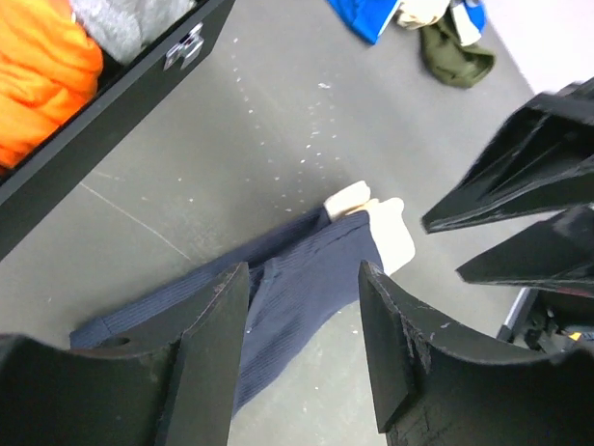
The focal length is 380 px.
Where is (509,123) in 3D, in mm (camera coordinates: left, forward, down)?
(-110, 192, -52)

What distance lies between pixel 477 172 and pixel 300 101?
179mm

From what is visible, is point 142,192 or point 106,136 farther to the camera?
point 142,192

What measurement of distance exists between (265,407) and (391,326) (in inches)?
8.03

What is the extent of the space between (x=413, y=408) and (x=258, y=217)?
22.5 centimetres

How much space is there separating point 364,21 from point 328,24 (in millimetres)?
39

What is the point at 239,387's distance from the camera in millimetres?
246

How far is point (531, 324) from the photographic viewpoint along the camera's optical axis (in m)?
0.406

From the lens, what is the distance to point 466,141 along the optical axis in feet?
1.414

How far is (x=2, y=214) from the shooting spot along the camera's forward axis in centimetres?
16.4

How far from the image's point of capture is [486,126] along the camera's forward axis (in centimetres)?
45.7

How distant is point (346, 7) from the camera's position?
372 millimetres

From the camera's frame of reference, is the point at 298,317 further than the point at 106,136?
Yes

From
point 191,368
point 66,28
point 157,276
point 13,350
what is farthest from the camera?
point 157,276

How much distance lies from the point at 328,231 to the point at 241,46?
17.3 cm

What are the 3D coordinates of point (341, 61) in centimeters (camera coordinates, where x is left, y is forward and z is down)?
(-4.3, 36.4, -15.6)

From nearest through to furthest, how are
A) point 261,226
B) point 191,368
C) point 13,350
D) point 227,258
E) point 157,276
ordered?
point 13,350 < point 191,368 < point 157,276 < point 227,258 < point 261,226

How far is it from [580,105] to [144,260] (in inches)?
9.75

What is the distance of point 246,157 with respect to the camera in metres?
0.295

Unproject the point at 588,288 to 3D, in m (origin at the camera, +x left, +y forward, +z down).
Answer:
(-0.137, 0.174, 0.031)

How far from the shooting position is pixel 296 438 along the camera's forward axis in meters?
0.269

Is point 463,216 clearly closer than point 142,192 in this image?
Yes

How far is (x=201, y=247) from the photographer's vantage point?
0.867 ft
